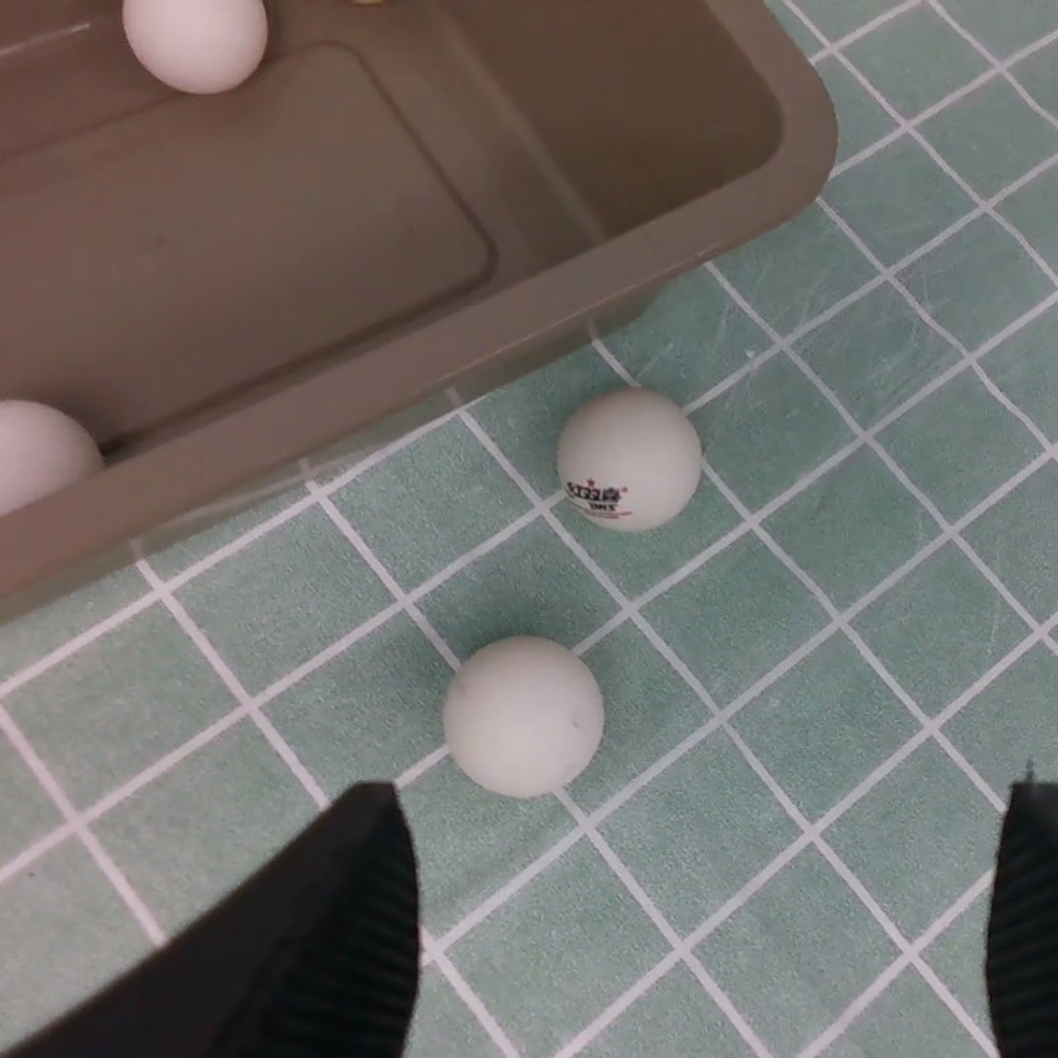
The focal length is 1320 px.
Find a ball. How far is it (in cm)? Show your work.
Location: (520, 717)
Endpoints: (466, 660), (579, 773)
Size in the image = √((579 - 466)² + (773 - 660)²) = 160 px
Physical size ≈ 3.9 cm
Depth = focal length × physical size / size in the image = 1320 × 3.9 / 160 = 32.2 cm
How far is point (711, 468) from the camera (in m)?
0.389
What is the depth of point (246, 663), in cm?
33.8
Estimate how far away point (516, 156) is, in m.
0.418
